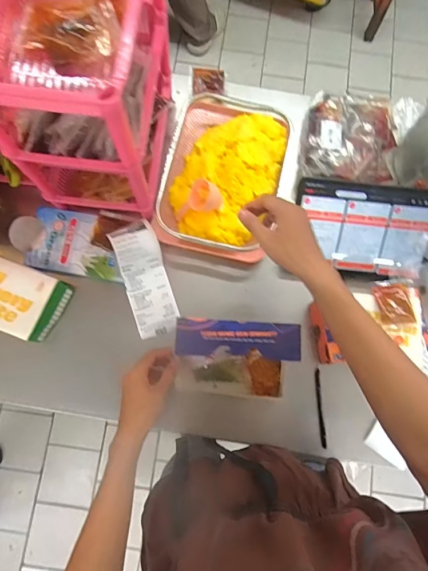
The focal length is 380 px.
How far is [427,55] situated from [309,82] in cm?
60.8

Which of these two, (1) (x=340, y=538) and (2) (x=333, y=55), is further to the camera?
(2) (x=333, y=55)

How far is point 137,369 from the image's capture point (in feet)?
1.883

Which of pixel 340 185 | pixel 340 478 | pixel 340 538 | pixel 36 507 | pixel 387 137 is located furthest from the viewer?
pixel 36 507

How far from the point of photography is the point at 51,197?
0.625 m

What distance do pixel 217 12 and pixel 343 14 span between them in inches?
22.94

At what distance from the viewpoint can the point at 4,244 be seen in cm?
69.5

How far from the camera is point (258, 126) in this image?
2.296ft

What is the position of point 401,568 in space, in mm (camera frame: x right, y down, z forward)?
(139, 210, 281)

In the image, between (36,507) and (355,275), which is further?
(36,507)

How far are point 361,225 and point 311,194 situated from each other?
0.105 meters

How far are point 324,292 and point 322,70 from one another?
5.333 ft

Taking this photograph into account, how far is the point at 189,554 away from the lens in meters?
0.364

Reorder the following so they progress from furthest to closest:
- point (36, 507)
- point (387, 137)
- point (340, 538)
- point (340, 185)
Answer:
1. point (36, 507)
2. point (387, 137)
3. point (340, 185)
4. point (340, 538)

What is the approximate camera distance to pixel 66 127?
19.96 inches

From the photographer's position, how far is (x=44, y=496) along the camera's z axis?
1339 millimetres

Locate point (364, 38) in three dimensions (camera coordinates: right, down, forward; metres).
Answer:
(0.684, -1.122, 1.715)

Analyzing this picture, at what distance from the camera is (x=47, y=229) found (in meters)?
0.674

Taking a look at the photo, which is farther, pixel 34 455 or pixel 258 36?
pixel 258 36

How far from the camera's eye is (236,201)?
67.4 centimetres

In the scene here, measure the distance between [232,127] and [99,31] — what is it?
30.8 centimetres

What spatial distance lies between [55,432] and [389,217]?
1299 millimetres

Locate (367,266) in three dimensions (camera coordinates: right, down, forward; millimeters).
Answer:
(272, -33, 669)
